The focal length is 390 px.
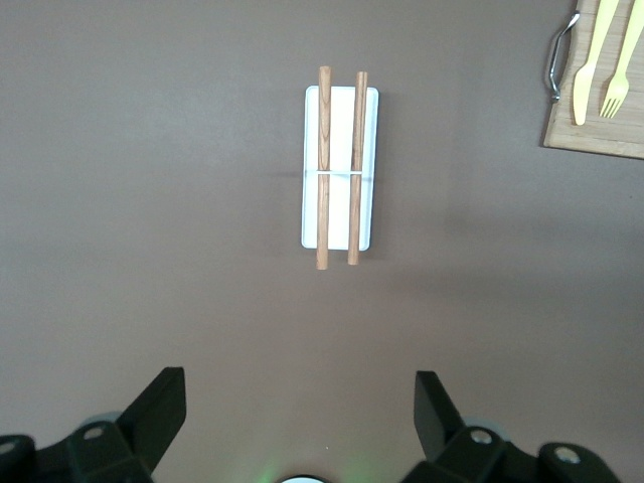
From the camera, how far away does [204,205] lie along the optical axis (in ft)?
2.027

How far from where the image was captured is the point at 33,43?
58.2 cm

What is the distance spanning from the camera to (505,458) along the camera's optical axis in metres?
0.100

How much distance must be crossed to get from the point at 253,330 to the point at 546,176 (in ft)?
1.711

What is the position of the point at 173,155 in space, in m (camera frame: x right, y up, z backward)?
(-0.236, 0.141, -0.605)

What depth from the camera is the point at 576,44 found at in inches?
20.93

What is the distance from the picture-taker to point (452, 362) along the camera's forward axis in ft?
2.123

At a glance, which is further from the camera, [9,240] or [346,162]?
[9,240]

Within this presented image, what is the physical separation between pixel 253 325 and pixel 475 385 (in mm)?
388

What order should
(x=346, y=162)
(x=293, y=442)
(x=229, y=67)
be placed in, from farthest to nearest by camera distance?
(x=293, y=442), (x=229, y=67), (x=346, y=162)

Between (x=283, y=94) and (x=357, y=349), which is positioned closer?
(x=283, y=94)

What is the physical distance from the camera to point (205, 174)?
608 mm

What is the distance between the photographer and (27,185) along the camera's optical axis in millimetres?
626

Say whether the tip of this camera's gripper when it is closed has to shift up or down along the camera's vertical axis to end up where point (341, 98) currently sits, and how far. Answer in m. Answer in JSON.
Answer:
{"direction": "up", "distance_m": 0.269}

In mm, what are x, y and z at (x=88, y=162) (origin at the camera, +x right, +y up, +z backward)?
(-376, 132, -614)

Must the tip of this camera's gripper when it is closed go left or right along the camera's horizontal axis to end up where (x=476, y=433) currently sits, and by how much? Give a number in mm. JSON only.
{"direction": "right", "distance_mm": 51}

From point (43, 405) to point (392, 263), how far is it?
681mm

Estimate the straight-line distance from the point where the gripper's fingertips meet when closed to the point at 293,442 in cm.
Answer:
60.5

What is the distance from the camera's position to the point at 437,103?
1.866 feet

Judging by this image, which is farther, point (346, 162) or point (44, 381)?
point (44, 381)

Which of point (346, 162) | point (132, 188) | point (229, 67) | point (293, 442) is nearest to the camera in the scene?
point (346, 162)

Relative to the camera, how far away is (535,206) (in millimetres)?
590

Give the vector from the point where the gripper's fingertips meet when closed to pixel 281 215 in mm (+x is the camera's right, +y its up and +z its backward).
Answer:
(-59, 109, -450)

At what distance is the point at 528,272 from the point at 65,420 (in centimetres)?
85.1

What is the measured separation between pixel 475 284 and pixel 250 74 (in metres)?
0.473

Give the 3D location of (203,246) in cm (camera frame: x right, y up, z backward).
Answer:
(-19.7, 0.0, -63.1)

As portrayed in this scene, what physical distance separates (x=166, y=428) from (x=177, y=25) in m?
0.602
